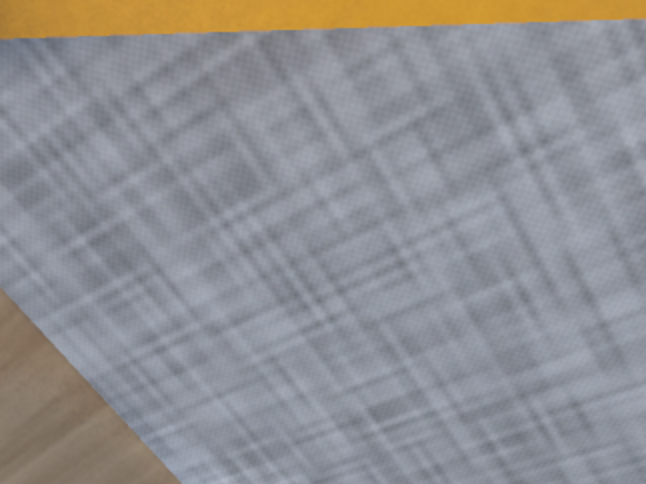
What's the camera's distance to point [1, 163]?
Somewhere near 10.2 centimetres.
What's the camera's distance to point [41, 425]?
It's roughly 12.7 centimetres from the lens.
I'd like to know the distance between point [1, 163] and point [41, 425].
Looks like 4.9 centimetres.
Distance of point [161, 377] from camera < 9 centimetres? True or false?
false
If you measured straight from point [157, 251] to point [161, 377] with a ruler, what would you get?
Approximately 2.3 centimetres.
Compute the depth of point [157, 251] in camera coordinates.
It's roughly 10.6 centimetres from the lens.
